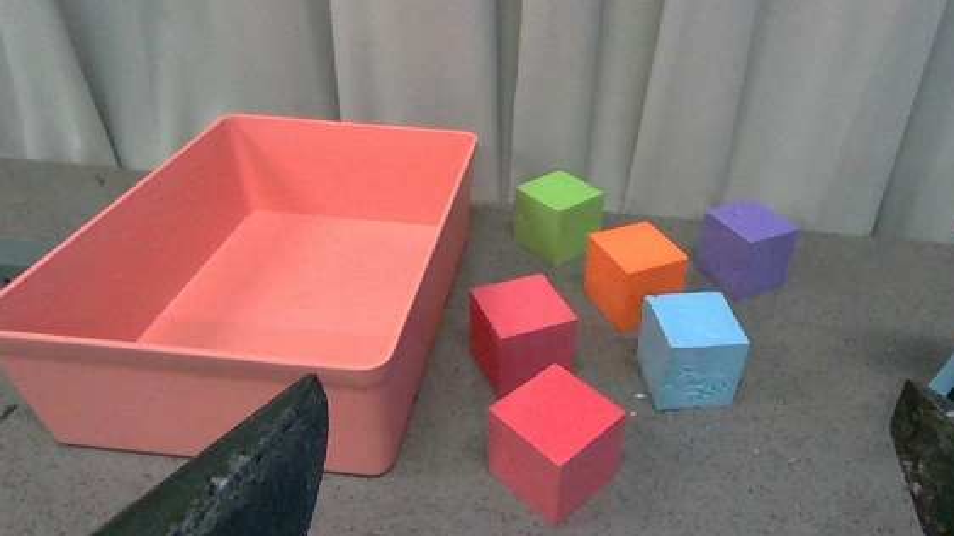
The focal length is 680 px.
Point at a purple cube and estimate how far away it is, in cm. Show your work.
Location: (749, 243)
Opposite edges: (702, 237), (790, 262)
Span in the image = √((790 - 702)² + (262 - 237)²) = 91 px
True span ≈ 8.1 cm
Distance = focal length × true span / span in the image = 680 × 8.1 / 91 = 60.5 cm
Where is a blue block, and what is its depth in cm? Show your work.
Location: (691, 340)
Opposite edges: (689, 294), (696, 406)
Span in the image = √((696 - 689)² + (406 - 294)²) = 112 px
True span ≈ 8.1 cm
Distance = focal length × true span / span in the image = 680 × 8.1 / 112 = 49.2 cm
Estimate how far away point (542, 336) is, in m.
0.468
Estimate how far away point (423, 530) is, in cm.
39.4
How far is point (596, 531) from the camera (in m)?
0.401
